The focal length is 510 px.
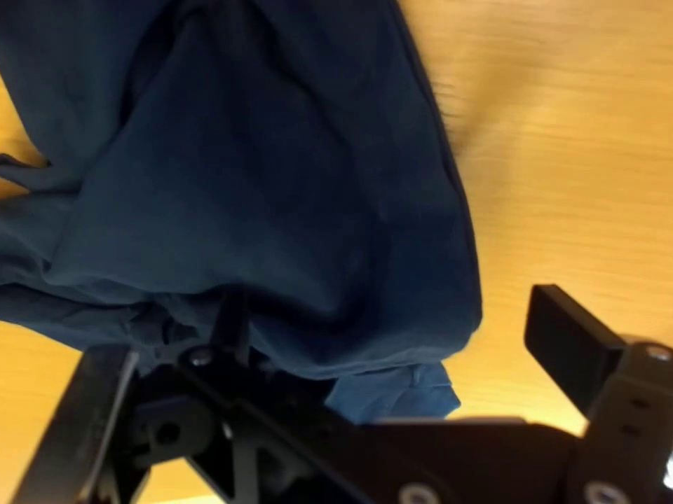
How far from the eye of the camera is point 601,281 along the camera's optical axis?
25.0cm

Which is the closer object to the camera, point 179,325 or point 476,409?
point 179,325

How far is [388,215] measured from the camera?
20.2cm

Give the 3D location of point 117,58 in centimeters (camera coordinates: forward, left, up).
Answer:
(15.9, 7.0, 6.2)

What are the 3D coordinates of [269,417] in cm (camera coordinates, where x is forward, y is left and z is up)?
(8.9, 1.2, -2.9)

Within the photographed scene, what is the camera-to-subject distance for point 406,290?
0.202 meters

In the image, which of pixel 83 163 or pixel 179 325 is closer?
pixel 83 163

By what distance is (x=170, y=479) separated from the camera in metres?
0.378

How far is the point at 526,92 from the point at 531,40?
1.9 centimetres

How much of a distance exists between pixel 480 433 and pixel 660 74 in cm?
16.5

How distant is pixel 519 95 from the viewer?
0.201 m

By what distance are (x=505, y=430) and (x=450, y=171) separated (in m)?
0.121

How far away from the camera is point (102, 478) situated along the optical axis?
0.080 meters

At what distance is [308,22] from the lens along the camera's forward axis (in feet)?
0.569

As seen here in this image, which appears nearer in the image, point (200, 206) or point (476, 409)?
point (200, 206)

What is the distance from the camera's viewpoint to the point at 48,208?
0.685ft

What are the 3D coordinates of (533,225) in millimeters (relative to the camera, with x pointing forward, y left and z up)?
(234, -86, 12)

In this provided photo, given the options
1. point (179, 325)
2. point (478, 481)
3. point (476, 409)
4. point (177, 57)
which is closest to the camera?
point (478, 481)

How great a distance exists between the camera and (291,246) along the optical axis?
7.37 inches

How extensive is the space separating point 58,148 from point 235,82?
0.224 feet

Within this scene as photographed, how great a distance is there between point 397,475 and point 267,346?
0.423 ft

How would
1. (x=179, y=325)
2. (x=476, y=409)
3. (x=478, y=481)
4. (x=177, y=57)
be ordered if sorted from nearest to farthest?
1. (x=478, y=481)
2. (x=177, y=57)
3. (x=179, y=325)
4. (x=476, y=409)

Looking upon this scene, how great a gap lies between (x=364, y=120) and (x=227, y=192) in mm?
57
